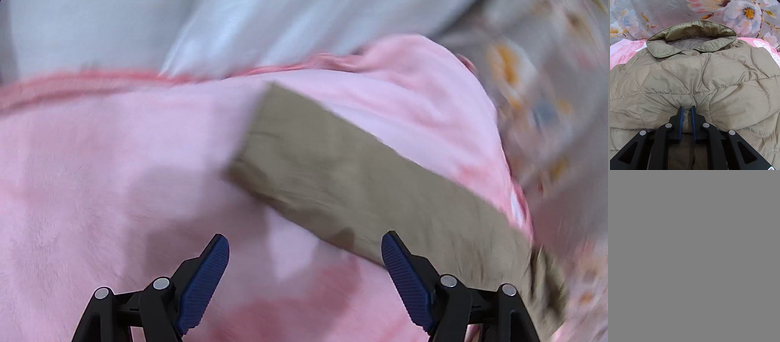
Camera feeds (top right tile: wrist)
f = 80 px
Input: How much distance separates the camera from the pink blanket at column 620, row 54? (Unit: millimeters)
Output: Approx. 264 millimeters
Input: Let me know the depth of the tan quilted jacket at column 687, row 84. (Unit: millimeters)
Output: Approx. 125 millimeters
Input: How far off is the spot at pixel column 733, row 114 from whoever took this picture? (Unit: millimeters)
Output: Approx. 90 millimeters
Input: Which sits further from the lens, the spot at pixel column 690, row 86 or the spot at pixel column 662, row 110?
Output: The spot at pixel column 690, row 86
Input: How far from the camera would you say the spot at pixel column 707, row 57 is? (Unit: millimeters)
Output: Approx. 155 millimeters
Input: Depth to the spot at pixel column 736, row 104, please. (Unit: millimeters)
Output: Approx. 98 millimeters
